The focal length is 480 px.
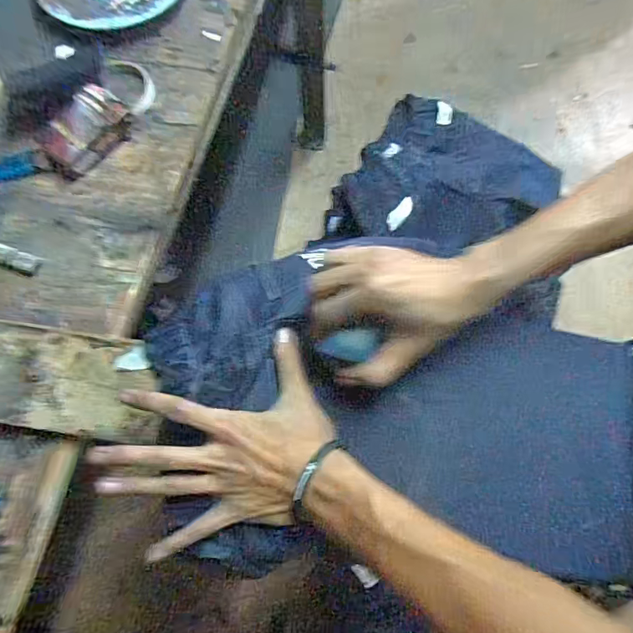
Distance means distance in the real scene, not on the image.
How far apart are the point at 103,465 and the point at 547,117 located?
177.6cm

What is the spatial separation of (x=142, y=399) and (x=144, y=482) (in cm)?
6.4

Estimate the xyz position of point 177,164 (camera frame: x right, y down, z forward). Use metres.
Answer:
(-0.155, -0.170, 0.559)

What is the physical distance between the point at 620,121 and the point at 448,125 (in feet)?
3.45

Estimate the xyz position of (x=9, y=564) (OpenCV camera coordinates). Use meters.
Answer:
(-0.262, 0.213, 0.409)

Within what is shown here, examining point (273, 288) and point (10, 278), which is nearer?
point (273, 288)

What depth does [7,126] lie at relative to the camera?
56.8 centimetres

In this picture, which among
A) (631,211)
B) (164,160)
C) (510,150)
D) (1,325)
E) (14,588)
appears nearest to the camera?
(631,211)

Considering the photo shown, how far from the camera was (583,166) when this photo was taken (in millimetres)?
1637

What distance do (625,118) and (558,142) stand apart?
8.55 inches

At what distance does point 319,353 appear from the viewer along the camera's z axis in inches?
14.91

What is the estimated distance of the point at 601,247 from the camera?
14.06 inches

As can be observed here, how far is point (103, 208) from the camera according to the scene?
1.768ft

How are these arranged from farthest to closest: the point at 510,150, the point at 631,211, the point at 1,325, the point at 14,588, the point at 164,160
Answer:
the point at 510,150 → the point at 164,160 → the point at 1,325 → the point at 14,588 → the point at 631,211

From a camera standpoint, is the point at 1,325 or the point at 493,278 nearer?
the point at 493,278

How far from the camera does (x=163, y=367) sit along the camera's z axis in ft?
1.41

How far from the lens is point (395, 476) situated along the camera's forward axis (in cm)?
37.3

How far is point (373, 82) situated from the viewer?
176.8 centimetres

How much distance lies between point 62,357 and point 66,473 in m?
0.10

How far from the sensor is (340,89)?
1703 mm

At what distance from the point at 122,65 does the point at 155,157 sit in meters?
0.13

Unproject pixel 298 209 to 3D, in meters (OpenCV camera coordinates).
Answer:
(-0.051, -0.311, 1.439)
